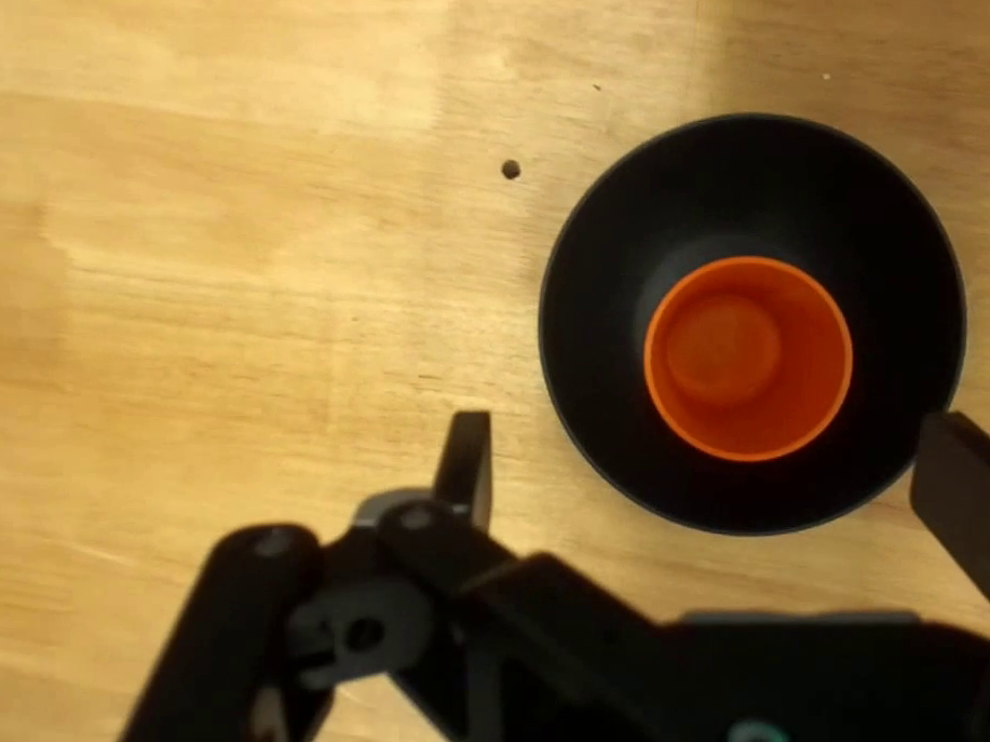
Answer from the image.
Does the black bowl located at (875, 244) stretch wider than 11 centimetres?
Yes.
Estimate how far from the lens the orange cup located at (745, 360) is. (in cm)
It's roughly 38.7 centimetres from the lens.
